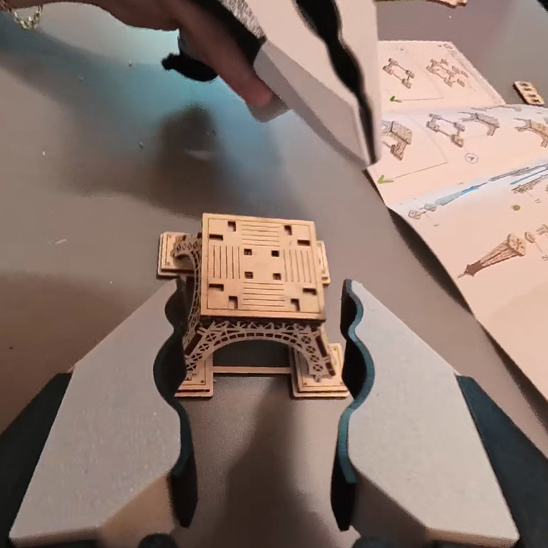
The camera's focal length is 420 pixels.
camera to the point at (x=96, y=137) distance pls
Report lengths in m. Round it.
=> 0.24 m
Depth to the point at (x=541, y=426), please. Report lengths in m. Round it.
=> 0.19 m
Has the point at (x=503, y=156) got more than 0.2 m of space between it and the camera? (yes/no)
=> yes
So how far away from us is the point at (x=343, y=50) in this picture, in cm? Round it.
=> 18 cm
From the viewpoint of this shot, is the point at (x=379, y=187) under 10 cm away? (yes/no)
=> no
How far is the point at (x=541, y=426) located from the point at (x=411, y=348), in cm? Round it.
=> 14 cm
